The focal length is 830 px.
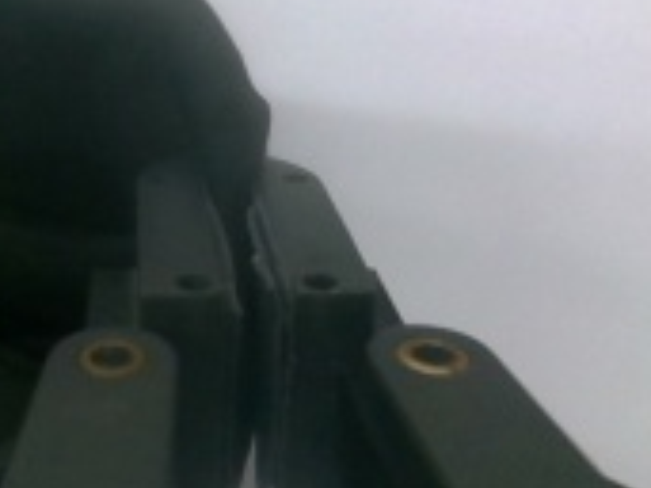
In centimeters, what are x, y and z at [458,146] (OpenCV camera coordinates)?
(2.5, -2.0, 17.2)

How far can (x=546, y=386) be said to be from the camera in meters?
0.144

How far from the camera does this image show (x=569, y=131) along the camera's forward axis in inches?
6.85

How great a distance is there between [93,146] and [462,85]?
86 mm

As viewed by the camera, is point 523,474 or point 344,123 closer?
point 523,474

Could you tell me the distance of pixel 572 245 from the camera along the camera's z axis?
15.9cm

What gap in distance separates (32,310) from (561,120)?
0.111 metres

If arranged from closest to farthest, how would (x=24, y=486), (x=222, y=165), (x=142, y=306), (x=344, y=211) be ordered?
1. (x=24, y=486)
2. (x=142, y=306)
3. (x=222, y=165)
4. (x=344, y=211)

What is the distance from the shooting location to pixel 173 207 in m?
0.093

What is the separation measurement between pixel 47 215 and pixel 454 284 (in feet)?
0.237

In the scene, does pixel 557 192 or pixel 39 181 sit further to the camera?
pixel 557 192

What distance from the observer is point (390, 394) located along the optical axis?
69 millimetres

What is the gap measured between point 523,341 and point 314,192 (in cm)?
6.4

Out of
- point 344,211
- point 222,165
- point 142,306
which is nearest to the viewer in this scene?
point 142,306

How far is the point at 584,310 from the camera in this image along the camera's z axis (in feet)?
0.498

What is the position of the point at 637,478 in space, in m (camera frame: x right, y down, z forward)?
(0.044, 0.034, 0.136)

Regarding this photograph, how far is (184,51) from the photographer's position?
0.122 metres

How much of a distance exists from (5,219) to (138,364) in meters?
0.074

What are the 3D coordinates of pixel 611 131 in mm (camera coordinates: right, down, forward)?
(54, -22, 174)

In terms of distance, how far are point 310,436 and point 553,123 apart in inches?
4.44

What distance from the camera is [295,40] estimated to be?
19.0 cm

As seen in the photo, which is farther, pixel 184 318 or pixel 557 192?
pixel 557 192

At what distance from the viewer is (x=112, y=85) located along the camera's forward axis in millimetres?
126
